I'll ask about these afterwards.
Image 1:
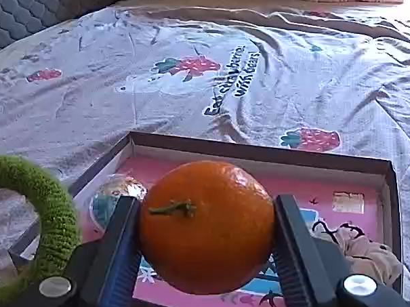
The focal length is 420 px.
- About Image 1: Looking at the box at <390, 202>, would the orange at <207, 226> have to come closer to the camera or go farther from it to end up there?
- Farther
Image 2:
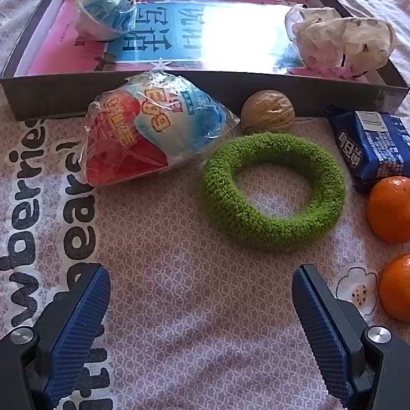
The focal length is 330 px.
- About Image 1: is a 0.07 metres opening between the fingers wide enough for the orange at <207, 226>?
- Yes
